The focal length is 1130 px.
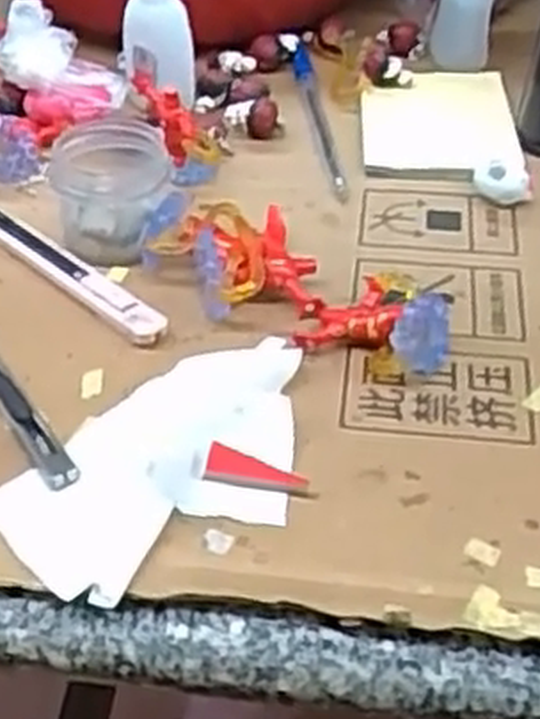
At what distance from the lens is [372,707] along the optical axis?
359mm

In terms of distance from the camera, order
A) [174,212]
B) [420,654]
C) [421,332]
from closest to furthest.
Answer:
1. [420,654]
2. [421,332]
3. [174,212]

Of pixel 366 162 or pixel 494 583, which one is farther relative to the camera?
pixel 366 162

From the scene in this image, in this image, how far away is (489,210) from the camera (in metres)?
0.55

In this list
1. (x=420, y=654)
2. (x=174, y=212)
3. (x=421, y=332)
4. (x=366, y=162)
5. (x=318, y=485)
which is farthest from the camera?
(x=366, y=162)

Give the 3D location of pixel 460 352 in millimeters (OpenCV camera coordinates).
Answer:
(76, -3, 465)

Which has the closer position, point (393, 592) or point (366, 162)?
point (393, 592)

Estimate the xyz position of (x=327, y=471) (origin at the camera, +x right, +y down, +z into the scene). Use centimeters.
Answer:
(2.0, 4.0, 41.1)

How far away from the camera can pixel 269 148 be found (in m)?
0.60

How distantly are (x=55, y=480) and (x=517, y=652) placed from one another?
0.535ft

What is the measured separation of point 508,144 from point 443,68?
111 millimetres

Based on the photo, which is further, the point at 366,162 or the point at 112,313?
the point at 366,162

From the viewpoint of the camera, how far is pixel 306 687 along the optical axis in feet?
1.19

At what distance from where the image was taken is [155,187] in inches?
19.80

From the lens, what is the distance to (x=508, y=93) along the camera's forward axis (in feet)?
2.11

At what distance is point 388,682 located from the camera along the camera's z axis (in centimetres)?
36.0

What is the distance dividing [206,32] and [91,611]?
0.41 m

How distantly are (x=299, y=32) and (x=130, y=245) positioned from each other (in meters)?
0.23

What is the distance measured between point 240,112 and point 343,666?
335mm

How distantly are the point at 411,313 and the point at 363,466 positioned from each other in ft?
0.22

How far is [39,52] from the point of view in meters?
0.61

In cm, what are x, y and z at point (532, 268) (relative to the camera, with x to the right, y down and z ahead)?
(11.4, -4.0, 51.0)

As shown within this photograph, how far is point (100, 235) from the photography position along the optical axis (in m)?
0.51
